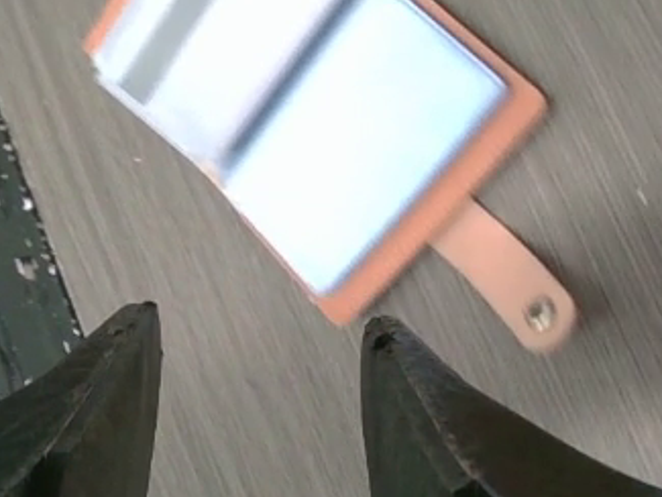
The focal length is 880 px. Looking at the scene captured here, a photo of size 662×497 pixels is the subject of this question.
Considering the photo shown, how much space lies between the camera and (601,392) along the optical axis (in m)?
0.290

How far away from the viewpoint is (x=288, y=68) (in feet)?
1.012

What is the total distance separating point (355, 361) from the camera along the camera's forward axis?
323mm

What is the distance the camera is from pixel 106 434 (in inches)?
3.93

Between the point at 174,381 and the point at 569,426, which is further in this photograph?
the point at 174,381

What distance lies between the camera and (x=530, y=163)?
0.955 ft

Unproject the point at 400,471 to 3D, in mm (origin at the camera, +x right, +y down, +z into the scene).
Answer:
(8, 26, 103)

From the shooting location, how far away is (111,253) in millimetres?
363

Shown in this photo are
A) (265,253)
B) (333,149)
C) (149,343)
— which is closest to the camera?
(149,343)

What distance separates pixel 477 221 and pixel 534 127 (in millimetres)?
36

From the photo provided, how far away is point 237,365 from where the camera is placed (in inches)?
13.53

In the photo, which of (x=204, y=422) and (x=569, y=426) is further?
(x=204, y=422)

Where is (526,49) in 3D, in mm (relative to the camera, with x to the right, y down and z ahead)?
(63, -64, 288)

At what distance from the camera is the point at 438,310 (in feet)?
1.013

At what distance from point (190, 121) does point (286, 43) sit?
4.6cm

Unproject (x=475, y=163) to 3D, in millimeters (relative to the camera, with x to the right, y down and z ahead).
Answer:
(46, -28, 289)

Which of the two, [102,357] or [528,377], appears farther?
[528,377]

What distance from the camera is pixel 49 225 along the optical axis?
37.5cm

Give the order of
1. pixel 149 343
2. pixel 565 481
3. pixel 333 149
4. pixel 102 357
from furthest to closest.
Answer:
pixel 333 149 > pixel 149 343 > pixel 102 357 > pixel 565 481

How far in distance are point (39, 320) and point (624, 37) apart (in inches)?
10.32

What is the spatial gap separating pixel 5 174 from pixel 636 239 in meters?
0.262

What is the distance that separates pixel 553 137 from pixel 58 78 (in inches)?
8.09

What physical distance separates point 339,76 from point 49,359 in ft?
0.608
